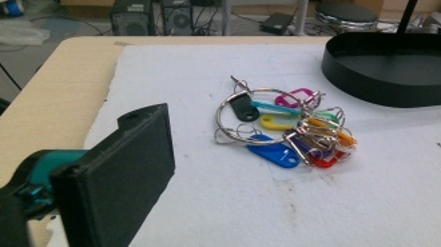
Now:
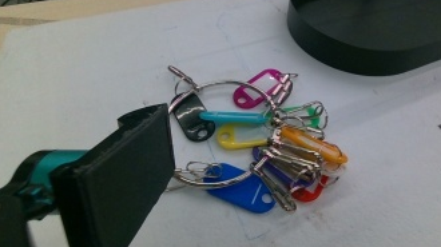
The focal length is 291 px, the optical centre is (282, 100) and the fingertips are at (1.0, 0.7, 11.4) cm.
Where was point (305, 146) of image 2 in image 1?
[325, 127]
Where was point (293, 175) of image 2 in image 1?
[314, 147]
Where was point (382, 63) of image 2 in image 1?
[396, 94]
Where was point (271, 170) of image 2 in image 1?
[298, 143]
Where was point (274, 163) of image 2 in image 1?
[301, 139]
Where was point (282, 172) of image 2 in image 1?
[306, 145]
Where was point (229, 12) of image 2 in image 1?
[278, 55]
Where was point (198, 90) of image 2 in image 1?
[250, 91]
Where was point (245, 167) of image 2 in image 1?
[279, 137]
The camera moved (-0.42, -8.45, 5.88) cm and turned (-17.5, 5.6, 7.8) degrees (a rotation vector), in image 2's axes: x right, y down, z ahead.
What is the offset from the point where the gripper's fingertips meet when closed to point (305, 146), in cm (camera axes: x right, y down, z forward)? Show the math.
In image 1: (325, 127)
Lens distortion: small
Corrected for the turn = (325, 127) rotated by (17.5, -5.6, -7.8) degrees = (294, 33)
Shift in y = 33 − 146 = -113 px
Pixels from centre = 33 − 100 = -67 px
Depth = (focal length × move down − pixels from centre × move ahead) / shift = (291 × (-8.45) − (-67) × 5.88) / (-113) = (-2458.95 − (-393.96)) / (-113) = -2064.99 / (-113) = 18.3 cm
Right of the camera = (x − centre x) × depth / focal length = (305 − 282) × 18.3 / 291 = 1.4 cm
Down from the camera = (y − centre y) × depth / focal length = (146 − 100) × 18.3 / 291 = 2.9 cm
From the fingertips = (right, down, depth) − fingertips = (1.4, 2.9, 18.3) − (1.0, 0.7, 11.4) = (0.4, 2.2, 6.9) cm
If I closed now, would that point be between the fingertips? no
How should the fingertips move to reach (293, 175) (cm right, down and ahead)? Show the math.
In image 1: (314, 147)
Lens distortion: small
Corrected for the turn = (314, 147) rotated by (17.5, -5.6, -7.8) degrees = (285, 55)
Shift in y = 55 − 175 = -120 px
Pixels from centre = 55 − 100 = -45 px
Depth = (focal length × move down − pixels from centre × move ahead) / shift = (291 × (-8.45) − (-45) × 5.88) / (-120) = (-2458.95 − (-264.6)) / (-120) = -2194.35 / (-120) = 18.3 cm
Right of the camera = (x − centre x) × depth / focal length = (293 − 282) × 18.3 / 291 = 0.7 cm
Down from the camera = (y − centre y) × depth / focal length = (175 − 100) × 18.3 / 291 = 4.7 cm
From the fingertips = (right, down, depth) − fingertips = (0.7, 4.7, 18.3) − (1.0, 0.7, 11.4) = (-0.3, 4.0, 6.9) cm
If I closed now, would that point be between the fingertips? no
